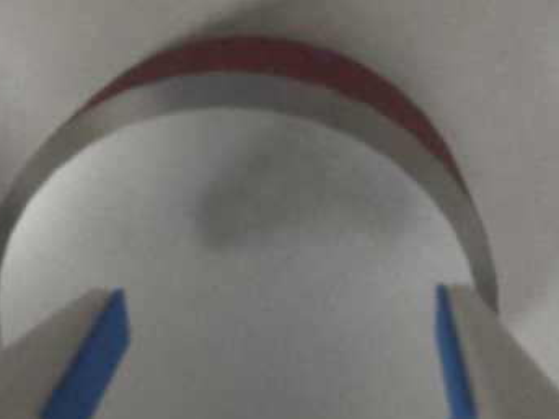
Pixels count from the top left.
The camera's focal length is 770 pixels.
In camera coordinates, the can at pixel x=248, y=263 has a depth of 12 cm.
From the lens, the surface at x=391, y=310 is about 12 cm away.
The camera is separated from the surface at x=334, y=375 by 13 cm.
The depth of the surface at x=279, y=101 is 11 cm.
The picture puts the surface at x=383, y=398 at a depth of 13 cm.
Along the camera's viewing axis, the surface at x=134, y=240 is 12 cm out.
